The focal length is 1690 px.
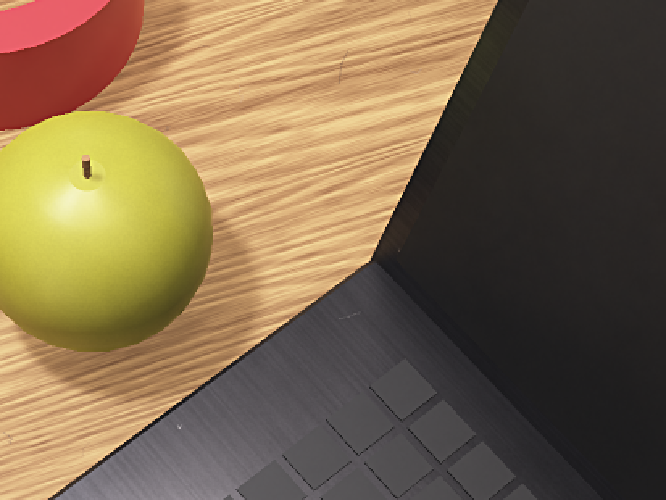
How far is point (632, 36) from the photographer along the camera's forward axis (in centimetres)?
45.6

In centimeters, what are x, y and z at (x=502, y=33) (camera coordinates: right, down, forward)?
(4.9, -6.3, 49.1)

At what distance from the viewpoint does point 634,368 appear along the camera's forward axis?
50.9 cm

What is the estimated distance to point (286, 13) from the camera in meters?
0.64

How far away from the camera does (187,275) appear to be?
20.97 inches

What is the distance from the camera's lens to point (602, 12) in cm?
46.0

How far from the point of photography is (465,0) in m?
0.65

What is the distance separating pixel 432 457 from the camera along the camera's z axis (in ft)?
1.80

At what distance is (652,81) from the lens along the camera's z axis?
1.502ft

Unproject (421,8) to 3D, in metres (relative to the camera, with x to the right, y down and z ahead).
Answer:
(0.034, -0.092, 0.647)

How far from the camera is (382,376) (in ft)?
1.83
